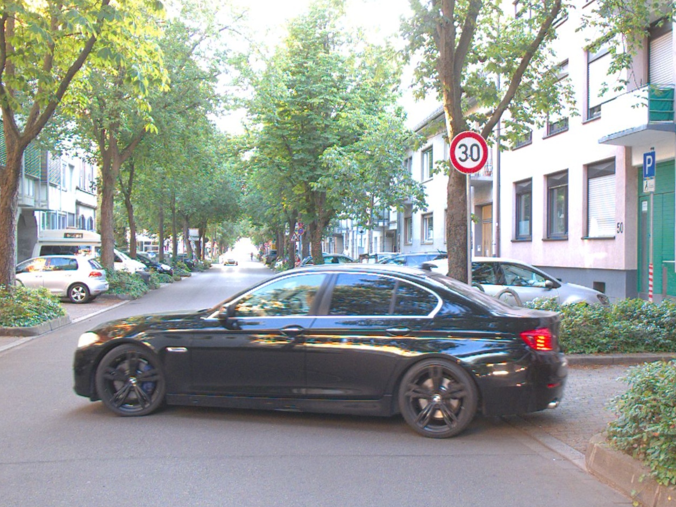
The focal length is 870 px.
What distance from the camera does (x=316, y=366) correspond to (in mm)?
7692

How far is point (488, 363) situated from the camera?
24.3 feet

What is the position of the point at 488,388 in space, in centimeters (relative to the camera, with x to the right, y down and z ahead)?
(130, 111, 747)

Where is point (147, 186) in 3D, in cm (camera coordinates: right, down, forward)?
(-892, -298, 4089)

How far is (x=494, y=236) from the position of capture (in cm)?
3197

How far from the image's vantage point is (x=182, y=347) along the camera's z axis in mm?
8060

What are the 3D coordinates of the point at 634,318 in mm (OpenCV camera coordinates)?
(4778, 999, 13859)

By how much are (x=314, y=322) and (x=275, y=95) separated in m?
24.0

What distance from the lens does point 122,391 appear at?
8.42 metres

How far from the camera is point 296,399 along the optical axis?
25.9ft

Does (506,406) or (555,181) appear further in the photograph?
(555,181)

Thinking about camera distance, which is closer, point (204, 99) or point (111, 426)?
point (111, 426)

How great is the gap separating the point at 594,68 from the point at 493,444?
18.1m

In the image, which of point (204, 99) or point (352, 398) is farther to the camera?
point (204, 99)

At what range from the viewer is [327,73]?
118ft

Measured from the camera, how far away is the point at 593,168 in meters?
23.2

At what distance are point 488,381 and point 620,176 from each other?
15289 mm

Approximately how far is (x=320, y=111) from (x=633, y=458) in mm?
35137

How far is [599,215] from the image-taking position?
22929mm

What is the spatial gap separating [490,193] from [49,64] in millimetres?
18650

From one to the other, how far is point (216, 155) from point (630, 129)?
33.5m

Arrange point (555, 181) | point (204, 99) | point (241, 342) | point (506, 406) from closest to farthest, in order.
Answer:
point (506, 406) < point (241, 342) < point (555, 181) < point (204, 99)

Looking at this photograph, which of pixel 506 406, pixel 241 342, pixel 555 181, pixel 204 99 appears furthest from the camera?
pixel 204 99
